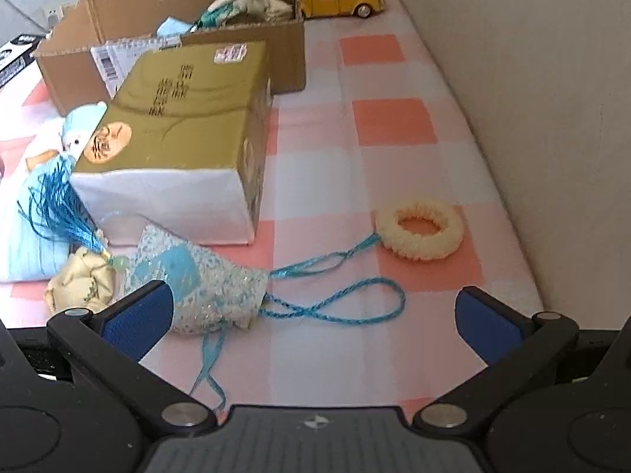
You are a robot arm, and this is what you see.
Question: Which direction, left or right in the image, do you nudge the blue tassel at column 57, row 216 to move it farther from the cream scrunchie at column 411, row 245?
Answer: left

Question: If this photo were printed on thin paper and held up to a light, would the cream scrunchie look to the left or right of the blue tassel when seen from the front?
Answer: right

